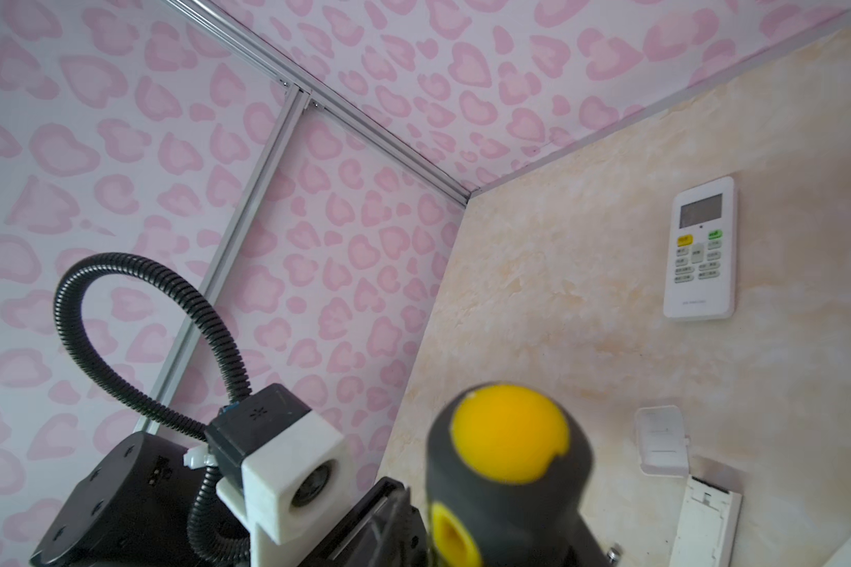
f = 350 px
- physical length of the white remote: 13.2 cm.
